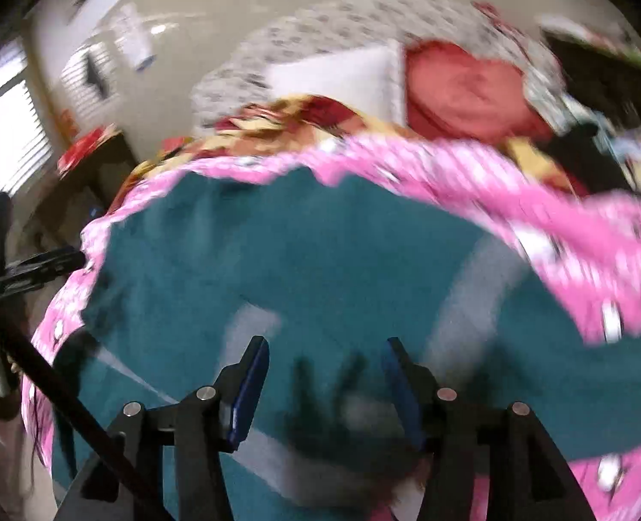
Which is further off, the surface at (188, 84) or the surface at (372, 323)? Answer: Between the surface at (188, 84) and the surface at (372, 323), the one lying at greater depth is the surface at (188, 84).
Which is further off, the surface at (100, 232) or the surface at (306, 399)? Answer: Between the surface at (100, 232) and the surface at (306, 399), the one lying at greater depth is the surface at (100, 232).
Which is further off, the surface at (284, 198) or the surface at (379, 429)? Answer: Between the surface at (284, 198) and the surface at (379, 429), the one lying at greater depth is the surface at (284, 198).
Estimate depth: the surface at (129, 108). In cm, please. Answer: From the lens, the surface at (129, 108) is about 115.9 cm away.
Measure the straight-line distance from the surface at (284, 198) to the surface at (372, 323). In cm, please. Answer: Measured point to point, the surface at (284, 198) and the surface at (372, 323) are 13.6 cm apart.
